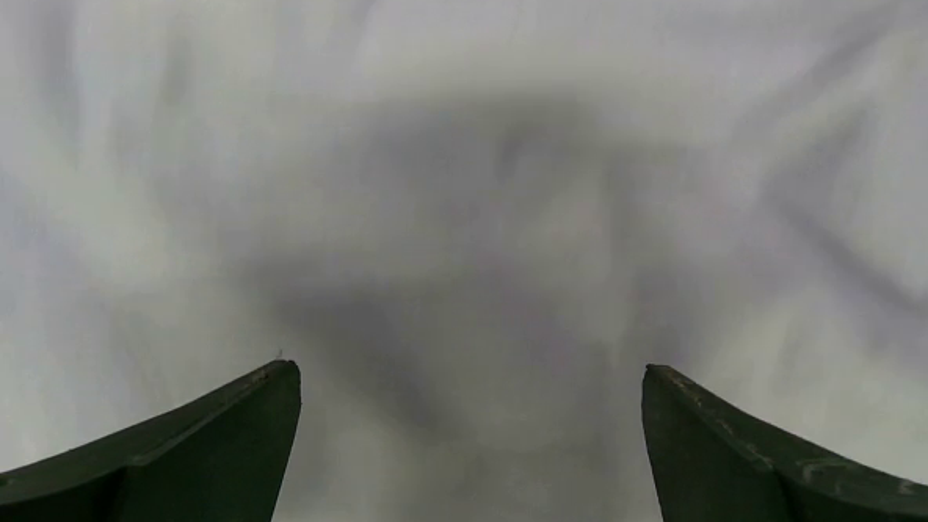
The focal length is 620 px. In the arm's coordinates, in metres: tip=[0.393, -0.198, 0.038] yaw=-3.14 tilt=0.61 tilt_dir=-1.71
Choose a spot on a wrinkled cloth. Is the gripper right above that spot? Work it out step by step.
Wrinkled cloth: at (478, 170)
Spot straight below the gripper: (462, 344)
Gap right in the picture ~ 0.004 m
Gap up in the picture ~ 0.048 m
Picture right, in the arm's axes = (cos(yaw), sin(yaw)) = (cos(-3.14), sin(-3.14)) = (-1.000, -0.002)
Picture up, in the arm's axes = (-sin(yaw), cos(yaw)) = (0.002, -1.000)
Move = gap right * picture right + gap up * picture up = 0.004 * (-1.000, -0.002) + 0.048 * (0.002, -1.000) = (-0.004, -0.048) m
New position = tip + move = (0.393, -0.198) + (-0.004, -0.048) = (0.389, -0.246) m
Distance to move = sqrt((-0.004)**2 + (-0.048)**2) = 0.048 m
Lined up (within 0.02 m)? 0.048 >= 0.02, so no
